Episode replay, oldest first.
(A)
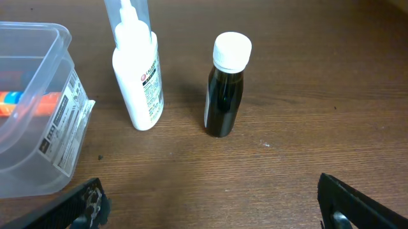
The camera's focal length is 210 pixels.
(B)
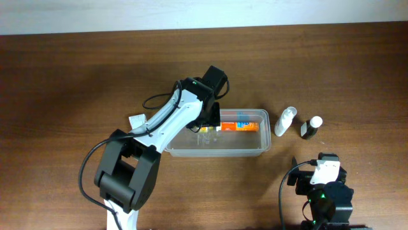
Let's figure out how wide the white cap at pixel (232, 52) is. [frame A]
~3 cm

